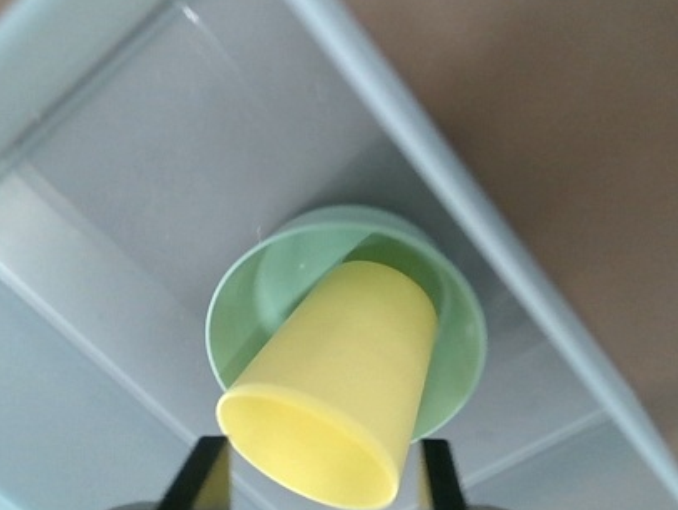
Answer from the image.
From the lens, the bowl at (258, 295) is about 32 cm away.
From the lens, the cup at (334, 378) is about 22 cm away.
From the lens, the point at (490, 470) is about 38 cm away.
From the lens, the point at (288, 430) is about 23 cm away.
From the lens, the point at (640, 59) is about 26 cm away.
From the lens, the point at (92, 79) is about 29 cm away.
